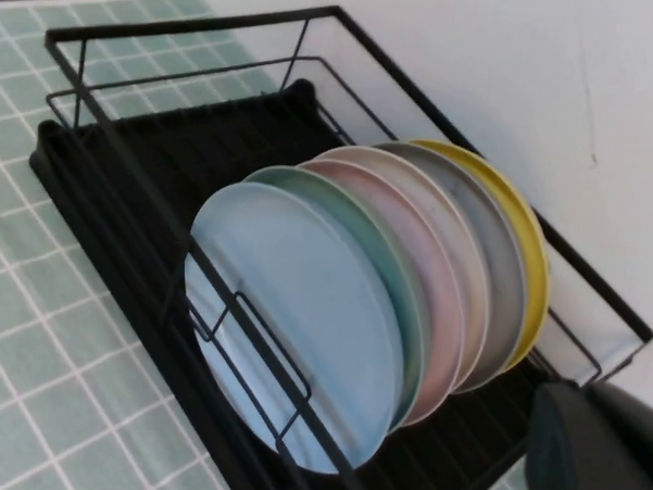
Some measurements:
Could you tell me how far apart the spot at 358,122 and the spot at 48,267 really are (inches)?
14 inches

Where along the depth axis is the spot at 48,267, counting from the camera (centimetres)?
48 centimetres

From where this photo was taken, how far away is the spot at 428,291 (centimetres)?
39 centimetres

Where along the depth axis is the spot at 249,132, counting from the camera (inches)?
25 inches

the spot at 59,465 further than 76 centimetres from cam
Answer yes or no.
no

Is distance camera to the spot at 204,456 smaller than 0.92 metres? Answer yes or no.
yes

